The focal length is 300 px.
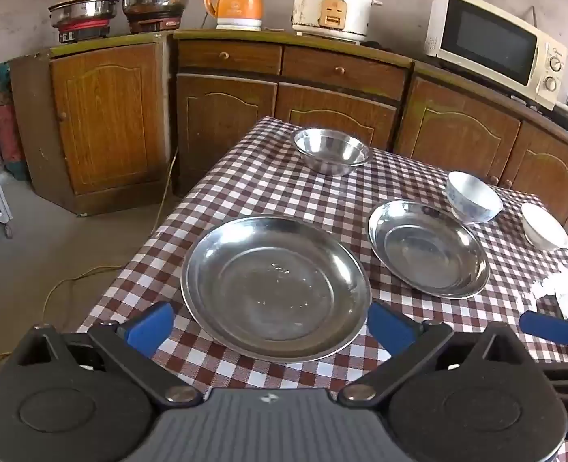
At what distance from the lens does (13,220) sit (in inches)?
37.35

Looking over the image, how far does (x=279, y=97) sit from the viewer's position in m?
0.869

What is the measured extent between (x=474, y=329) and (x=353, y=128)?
27.57 inches

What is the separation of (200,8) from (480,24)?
42.82 inches

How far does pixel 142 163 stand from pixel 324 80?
28.26 inches

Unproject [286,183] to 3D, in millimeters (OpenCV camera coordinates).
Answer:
(4, -83, 528)

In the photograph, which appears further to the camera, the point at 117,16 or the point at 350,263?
the point at 117,16

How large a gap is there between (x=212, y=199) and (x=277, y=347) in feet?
0.829

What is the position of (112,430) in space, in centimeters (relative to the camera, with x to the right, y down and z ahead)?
(-3.2, 3.8, 4.1)

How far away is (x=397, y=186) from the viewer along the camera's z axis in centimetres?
57.9

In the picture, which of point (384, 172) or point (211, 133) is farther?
point (211, 133)

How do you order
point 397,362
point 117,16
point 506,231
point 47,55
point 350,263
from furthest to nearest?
point 117,16 > point 47,55 > point 506,231 > point 350,263 > point 397,362

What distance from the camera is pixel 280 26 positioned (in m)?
1.124

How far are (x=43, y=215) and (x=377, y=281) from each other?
4.339 feet

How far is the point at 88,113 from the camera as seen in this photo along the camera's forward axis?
813 millimetres

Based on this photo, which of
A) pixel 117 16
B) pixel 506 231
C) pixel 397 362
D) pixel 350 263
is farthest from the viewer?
pixel 117 16

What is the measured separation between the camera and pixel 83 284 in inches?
31.52

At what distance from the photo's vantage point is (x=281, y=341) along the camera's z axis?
0.964 ft

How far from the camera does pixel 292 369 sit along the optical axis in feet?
0.892

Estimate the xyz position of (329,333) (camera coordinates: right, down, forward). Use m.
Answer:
(0.049, 0.108, 0.304)

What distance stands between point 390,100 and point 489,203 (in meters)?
0.439

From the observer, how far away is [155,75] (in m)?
0.857

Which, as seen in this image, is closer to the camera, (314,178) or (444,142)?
(314,178)
